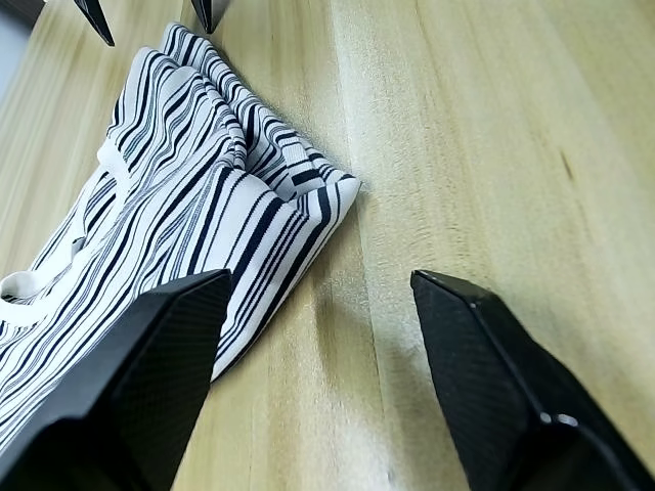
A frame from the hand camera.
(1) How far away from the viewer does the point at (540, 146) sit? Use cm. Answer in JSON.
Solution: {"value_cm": 10.5}
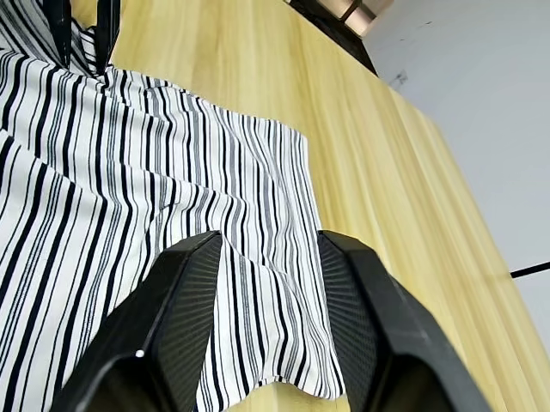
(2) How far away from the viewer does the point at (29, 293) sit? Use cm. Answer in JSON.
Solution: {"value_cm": 14.2}
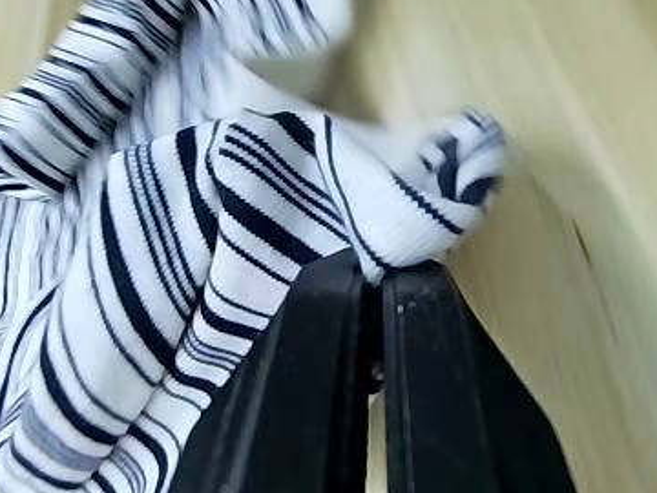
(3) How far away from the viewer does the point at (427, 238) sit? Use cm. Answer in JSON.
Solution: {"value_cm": 8.9}
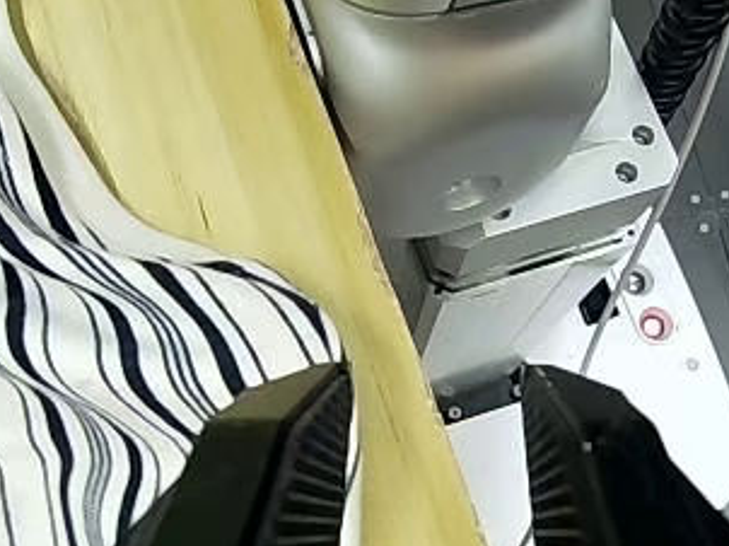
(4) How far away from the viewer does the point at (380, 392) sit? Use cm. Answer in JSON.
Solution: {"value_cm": 17.4}
